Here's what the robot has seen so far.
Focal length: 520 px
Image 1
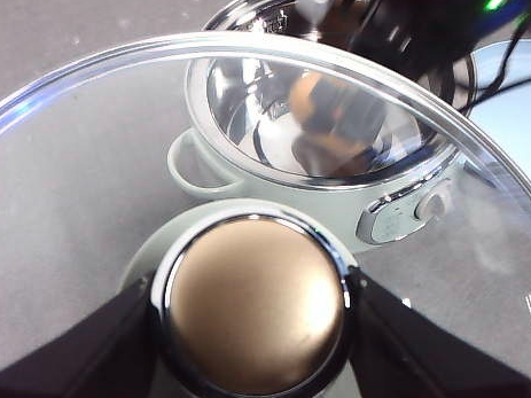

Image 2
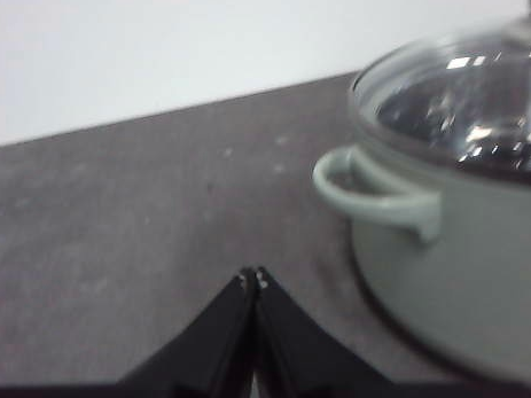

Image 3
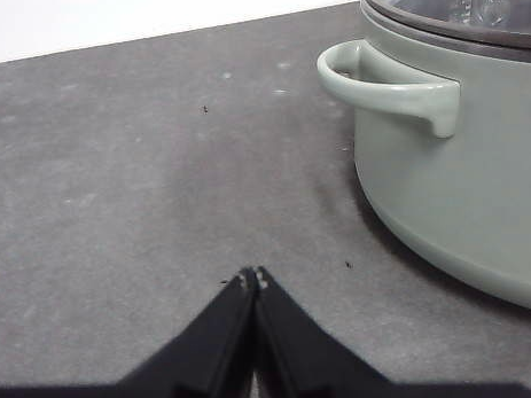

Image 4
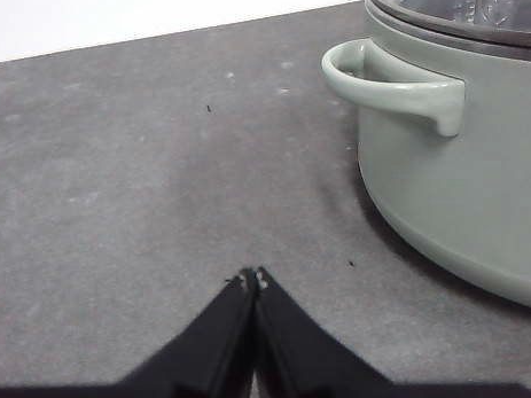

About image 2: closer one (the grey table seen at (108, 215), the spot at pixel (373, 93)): the spot at pixel (373, 93)
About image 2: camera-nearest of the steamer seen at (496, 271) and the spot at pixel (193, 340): the spot at pixel (193, 340)
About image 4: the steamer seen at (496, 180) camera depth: 21.8 cm
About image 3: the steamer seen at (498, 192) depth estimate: 21.9 cm
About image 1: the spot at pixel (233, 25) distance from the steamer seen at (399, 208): 22.1 cm
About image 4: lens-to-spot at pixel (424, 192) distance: 25.4 cm
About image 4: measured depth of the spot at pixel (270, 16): 75.9 cm
